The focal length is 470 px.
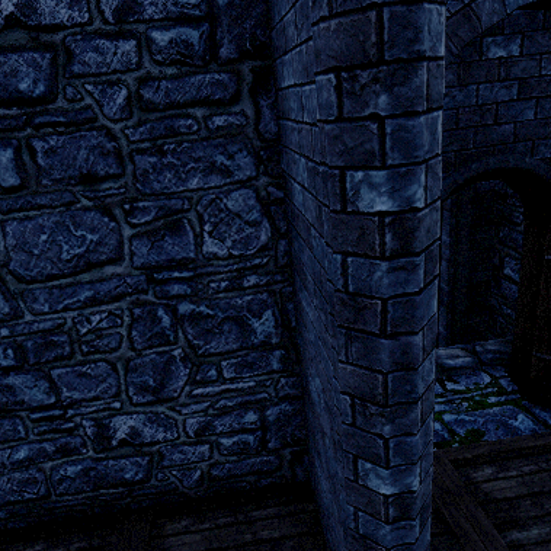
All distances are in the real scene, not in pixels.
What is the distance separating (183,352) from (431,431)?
2.23 metres

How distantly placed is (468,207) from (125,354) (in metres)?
5.19

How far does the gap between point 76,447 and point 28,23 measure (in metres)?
3.46

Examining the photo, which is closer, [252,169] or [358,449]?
[358,449]

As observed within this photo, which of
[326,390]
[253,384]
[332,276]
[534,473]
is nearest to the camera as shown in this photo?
[332,276]

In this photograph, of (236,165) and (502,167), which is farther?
(502,167)

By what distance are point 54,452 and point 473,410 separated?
14.9 feet

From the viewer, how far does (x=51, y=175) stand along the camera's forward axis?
11.1ft

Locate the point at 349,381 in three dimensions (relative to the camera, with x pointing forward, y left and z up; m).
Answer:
(2.32, -0.36, -0.53)

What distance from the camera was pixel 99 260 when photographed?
144 inches

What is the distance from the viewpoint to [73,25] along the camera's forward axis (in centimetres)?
309

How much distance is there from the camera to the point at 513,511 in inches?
165

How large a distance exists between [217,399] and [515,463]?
305 cm

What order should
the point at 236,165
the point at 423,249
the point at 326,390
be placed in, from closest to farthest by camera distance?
the point at 423,249, the point at 326,390, the point at 236,165

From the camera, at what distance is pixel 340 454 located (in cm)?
266

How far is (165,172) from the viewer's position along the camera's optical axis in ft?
11.5

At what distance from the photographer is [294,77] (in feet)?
8.52

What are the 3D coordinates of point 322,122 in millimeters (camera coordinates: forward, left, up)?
(2020, -198, 658)

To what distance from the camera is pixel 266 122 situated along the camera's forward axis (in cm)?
347

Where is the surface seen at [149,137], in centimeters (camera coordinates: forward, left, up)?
(339, 93, 101)

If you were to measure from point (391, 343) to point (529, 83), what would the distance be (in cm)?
349

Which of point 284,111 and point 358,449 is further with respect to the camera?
point 284,111

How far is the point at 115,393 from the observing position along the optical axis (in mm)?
4069
